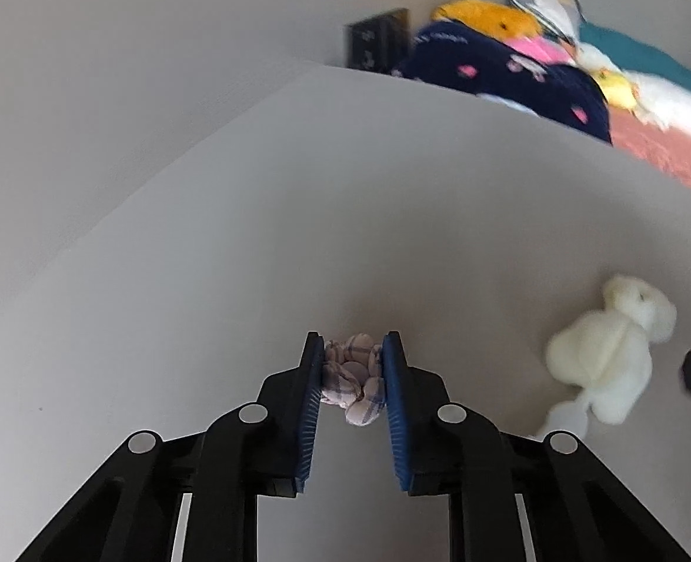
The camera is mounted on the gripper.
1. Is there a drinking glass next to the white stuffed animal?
No, there is no drinking glass next to it.
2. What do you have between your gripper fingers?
a small bunched plaid fabric piece
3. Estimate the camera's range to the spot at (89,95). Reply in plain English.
About 15.4 cm from the camera.
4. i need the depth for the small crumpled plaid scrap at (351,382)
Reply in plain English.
I'd say 11.8 cm.
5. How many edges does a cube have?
twelve
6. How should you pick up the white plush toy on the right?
grip its body gently
